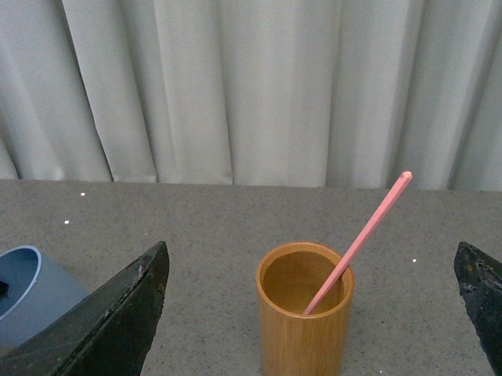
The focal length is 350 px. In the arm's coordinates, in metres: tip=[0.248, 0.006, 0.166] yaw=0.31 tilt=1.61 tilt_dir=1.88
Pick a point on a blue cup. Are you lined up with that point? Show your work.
Blue cup: pixel (31, 295)
Spot straight below the gripper: below the picture
Error right in the picture ≈ -0.237 m
Error up in the picture ≈ 0.146 m
Picture right, in the arm's axes = (cos(yaw), sin(yaw)) = (cos(0.31), sin(0.31)) = (0.952, 0.305)
Picture up, in the arm's axes = (-sin(yaw), cos(yaw)) = (-0.305, 0.952)
Move = error right · picture right + error up · picture up = -0.237 · (0.952, 0.305) + 0.146 · (-0.305, 0.952) = (-0.270, 0.067) m
Goal = tip + move = (0.248, 0.006) + (-0.270, 0.067) = (-0.022, 0.073) m
Distance to move = √((-0.270)² + 0.067²) = 0.278 m
Lined up (within 0.02 m)? 0.278 ≥ 0.02, so no
